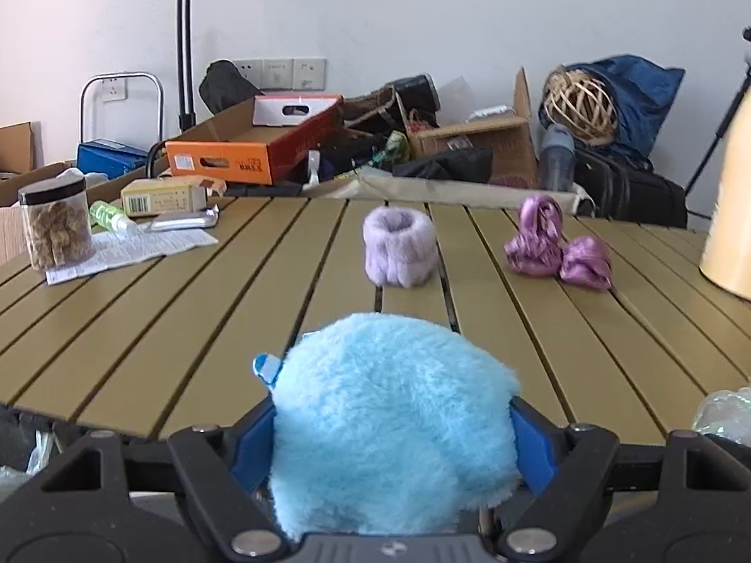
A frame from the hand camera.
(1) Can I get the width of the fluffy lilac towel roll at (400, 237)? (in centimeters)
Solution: 6.5 centimeters
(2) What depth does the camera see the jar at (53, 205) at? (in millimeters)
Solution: 406 millimeters
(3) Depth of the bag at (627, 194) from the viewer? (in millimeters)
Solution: 696 millimeters
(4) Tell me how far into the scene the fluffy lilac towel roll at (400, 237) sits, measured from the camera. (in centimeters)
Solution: 40.3 centimeters
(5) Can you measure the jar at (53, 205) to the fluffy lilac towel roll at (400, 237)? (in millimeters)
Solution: 377 millimeters
